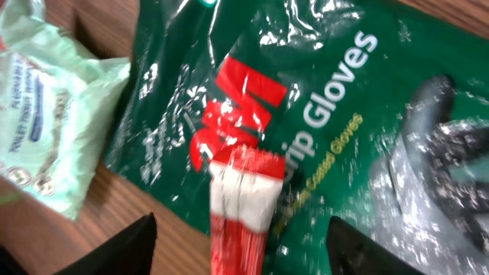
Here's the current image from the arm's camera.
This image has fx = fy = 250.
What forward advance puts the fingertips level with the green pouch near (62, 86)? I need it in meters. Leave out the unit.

0.049

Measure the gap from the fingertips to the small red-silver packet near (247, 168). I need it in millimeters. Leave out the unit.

23

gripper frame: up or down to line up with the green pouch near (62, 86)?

up

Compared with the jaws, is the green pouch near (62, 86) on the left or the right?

left

